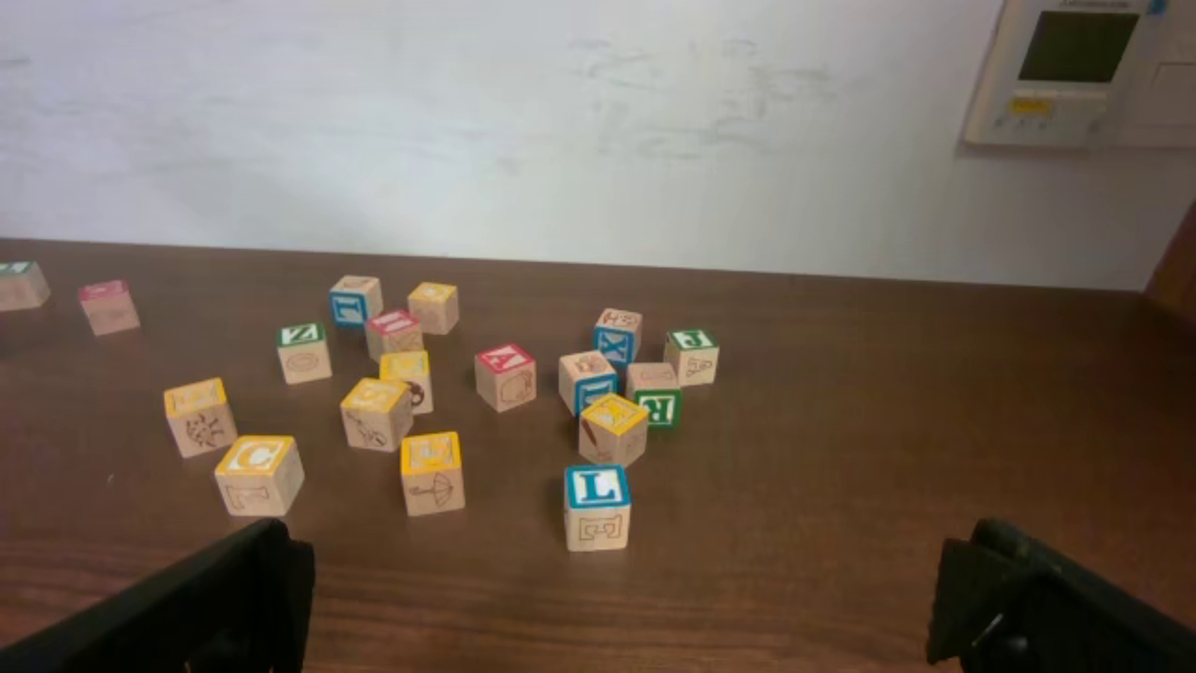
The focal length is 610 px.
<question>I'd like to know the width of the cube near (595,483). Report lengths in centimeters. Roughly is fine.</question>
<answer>About 3 centimeters.</answer>
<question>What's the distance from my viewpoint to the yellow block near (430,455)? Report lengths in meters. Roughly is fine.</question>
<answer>About 0.32 meters.</answer>
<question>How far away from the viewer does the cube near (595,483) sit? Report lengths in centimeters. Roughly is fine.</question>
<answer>About 31 centimeters.</answer>
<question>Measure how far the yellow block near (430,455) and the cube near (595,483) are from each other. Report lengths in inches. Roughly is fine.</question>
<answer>About 4 inches.</answer>
